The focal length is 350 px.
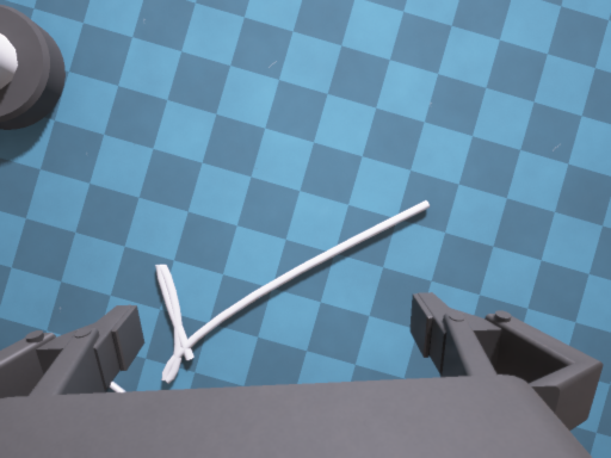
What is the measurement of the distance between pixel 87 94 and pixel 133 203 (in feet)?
0.31

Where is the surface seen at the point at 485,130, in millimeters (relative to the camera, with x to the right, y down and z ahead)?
(145, -80, 282)

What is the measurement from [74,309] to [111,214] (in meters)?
0.08

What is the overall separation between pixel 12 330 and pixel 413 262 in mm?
324

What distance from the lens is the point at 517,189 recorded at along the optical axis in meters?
0.28

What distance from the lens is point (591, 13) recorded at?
0.932ft

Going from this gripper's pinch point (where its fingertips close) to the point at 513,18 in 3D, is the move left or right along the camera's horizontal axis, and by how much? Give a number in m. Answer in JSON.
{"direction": "right", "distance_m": 0.180}

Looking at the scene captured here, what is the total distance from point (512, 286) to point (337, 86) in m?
0.21

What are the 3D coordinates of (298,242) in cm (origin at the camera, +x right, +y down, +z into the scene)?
(-0.5, 1.1, 28.0)

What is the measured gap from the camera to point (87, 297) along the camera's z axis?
27.8cm

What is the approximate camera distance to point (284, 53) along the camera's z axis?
28.1 cm

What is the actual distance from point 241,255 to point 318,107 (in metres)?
0.13

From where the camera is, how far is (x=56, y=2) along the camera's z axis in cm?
27.9

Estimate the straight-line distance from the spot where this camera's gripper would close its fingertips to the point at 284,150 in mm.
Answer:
175

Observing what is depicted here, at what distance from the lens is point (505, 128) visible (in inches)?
11.13

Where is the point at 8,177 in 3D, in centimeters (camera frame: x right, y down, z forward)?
(-23.6, -4.1, 27.7)

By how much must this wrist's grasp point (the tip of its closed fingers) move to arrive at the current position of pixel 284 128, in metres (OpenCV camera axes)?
(-0.006, -0.116, 0.145)

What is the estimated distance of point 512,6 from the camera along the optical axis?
0.28 metres

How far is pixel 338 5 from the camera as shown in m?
0.28

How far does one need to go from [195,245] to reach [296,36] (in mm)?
186

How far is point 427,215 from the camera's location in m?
0.28
